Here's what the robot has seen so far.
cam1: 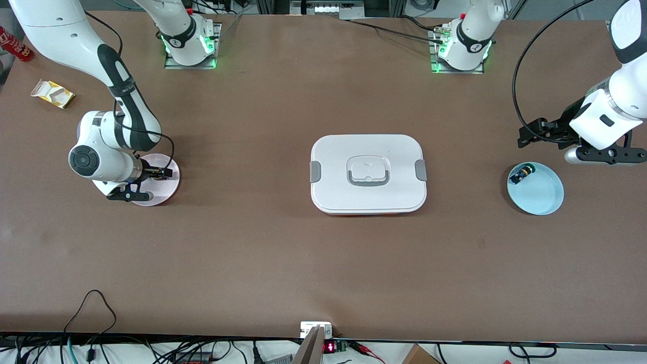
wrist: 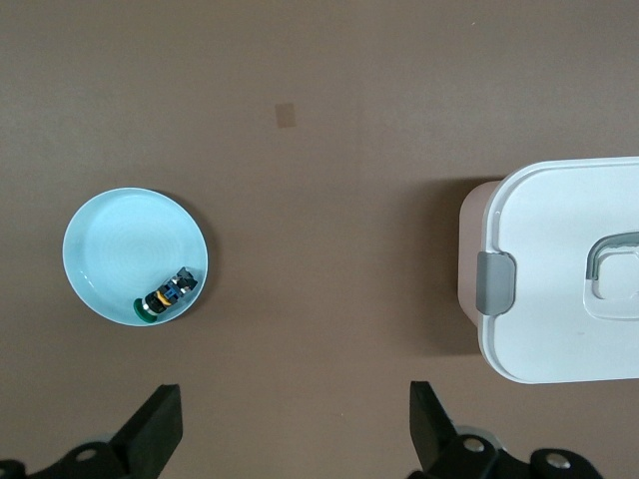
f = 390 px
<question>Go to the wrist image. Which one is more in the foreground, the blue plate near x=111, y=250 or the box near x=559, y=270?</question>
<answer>Of the blue plate near x=111, y=250 and the box near x=559, y=270, nearest the camera position is the box.</answer>
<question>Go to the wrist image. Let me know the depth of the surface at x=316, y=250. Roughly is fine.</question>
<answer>The camera sees the surface at x=316, y=250 at a depth of 0.53 m.</answer>
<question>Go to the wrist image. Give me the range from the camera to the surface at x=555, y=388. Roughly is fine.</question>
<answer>The camera is separated from the surface at x=555, y=388 by 0.58 m.</answer>
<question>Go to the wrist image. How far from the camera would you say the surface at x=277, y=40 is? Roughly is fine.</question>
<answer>The distance from the camera to the surface at x=277, y=40 is 0.48 m.</answer>
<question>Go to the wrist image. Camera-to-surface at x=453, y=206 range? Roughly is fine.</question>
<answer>Relative to the camera, the surface at x=453, y=206 sits at a depth of 0.53 m.</answer>
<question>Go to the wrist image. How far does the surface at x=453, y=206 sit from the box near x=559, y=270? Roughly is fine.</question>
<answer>The actual distance between the box near x=559, y=270 and the surface at x=453, y=206 is close to 0.17 m.</answer>
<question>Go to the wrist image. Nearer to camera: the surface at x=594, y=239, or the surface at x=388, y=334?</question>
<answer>Between the surface at x=594, y=239 and the surface at x=388, y=334, the one closer to the camera is the surface at x=594, y=239.</answer>
